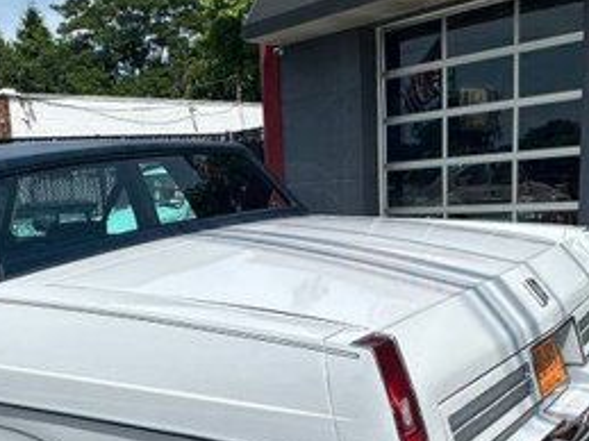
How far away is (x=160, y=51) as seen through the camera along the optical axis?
60187mm

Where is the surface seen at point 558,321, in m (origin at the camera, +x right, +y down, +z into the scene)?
(0.89, 0.35, 2.87)

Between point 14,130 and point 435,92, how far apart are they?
55.6 ft

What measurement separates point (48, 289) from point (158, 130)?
1011 inches

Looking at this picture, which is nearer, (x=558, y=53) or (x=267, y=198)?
(x=267, y=198)

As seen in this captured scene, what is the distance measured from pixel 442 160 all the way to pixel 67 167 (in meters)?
8.71

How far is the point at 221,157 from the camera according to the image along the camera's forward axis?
4.01 metres

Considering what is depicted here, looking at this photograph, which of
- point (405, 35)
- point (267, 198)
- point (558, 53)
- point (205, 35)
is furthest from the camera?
point (205, 35)

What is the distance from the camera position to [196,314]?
86.1 inches

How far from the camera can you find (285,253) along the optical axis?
9.54 feet

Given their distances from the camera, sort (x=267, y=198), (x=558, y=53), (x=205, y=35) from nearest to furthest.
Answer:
(x=267, y=198)
(x=558, y=53)
(x=205, y=35)

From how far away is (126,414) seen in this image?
2.18 m

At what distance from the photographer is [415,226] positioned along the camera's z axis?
142 inches

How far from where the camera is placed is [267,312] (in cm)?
218

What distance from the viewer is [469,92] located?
11037mm

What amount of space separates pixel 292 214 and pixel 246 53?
1790 cm

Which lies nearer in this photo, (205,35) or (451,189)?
(451,189)

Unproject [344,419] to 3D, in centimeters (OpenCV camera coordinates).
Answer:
(12, 47, 192)

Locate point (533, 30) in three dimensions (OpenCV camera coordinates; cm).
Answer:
(271, -212, 1026)

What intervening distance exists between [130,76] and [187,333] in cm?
5955

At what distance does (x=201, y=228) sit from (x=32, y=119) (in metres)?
23.0

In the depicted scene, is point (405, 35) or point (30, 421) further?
point (405, 35)

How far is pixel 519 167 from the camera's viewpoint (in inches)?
412
